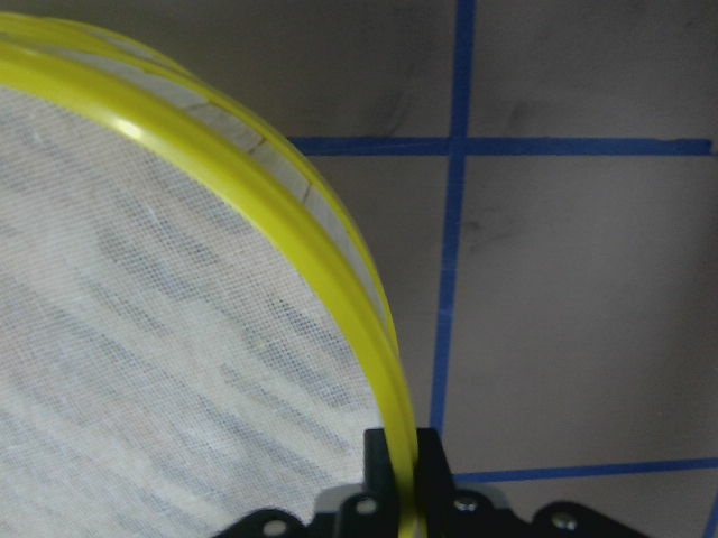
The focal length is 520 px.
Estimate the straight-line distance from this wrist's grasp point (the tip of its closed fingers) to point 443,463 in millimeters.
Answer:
29

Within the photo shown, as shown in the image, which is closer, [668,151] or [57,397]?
[57,397]

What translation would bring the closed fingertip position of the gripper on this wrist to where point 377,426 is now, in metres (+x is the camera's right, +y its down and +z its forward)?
(-0.007, -0.006, 0.015)

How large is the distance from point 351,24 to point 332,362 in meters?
0.178

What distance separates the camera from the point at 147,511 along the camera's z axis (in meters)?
0.214

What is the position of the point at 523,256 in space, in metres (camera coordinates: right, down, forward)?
(0.097, -0.006, 0.318)

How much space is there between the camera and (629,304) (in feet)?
1.107

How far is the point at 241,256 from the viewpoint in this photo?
173 millimetres

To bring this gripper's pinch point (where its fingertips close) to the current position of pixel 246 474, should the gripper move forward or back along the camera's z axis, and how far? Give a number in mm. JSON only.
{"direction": "forward", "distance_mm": 48}

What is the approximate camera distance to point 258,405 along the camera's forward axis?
0.648 ft

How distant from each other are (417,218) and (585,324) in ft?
0.448

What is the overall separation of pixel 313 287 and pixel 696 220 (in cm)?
29.8

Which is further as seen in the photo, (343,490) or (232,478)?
(232,478)

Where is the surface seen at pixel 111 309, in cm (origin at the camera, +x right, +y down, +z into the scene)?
(-9.8, 1.7, 20.0)

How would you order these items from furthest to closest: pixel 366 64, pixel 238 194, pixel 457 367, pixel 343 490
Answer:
pixel 457 367 → pixel 366 64 → pixel 343 490 → pixel 238 194

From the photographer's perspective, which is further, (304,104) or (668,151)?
(668,151)

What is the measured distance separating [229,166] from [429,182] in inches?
7.93

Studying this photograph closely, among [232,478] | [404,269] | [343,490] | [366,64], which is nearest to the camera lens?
[343,490]

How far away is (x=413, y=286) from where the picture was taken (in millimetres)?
319

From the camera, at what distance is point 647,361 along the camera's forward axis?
1.166 ft

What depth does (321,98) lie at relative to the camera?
0.274 meters

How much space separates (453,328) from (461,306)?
0.016 m

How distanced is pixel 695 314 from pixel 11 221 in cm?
38.5

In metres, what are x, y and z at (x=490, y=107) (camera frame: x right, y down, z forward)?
(0.068, -0.087, 0.284)

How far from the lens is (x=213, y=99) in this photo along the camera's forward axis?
133mm

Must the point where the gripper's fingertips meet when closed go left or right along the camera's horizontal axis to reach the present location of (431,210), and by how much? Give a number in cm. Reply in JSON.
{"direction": "right", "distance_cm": 2.7}

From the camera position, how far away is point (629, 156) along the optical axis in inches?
11.85
